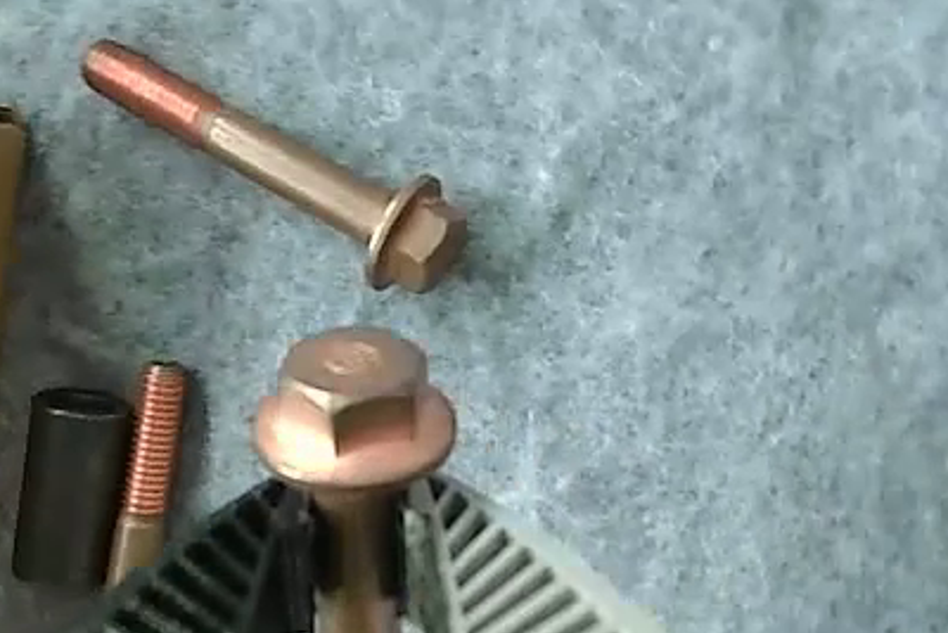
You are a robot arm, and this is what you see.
Q1. the spare sleeve located at (x=67, y=520), width
Give it in centimetres. Tell me briefly.
A1. Roughly 1.8 cm.

Q2. How long is the spare sleeve located at (x=67, y=520), in centimetres? Answer in a sentence.
A2. It comes to about 3.7 cm.

Q3. Depth of the spare sleeve located at (x=67, y=520) from the viewer, in centimetres? Tell me briefly.
A3. Roughly 19.4 cm from the viewpoint.

Q4. Say the depth of the loose bolt located at (x=283, y=167). Give it in centimetres. Tell me briefly.
A4. 18.0 cm from the camera.

Q5. Can you measure the spare sleeve located at (x=67, y=520) to the loose bolt located at (x=283, y=167), in centimetres? Tell me briefly.
A5. Straight line: 7.5 cm.

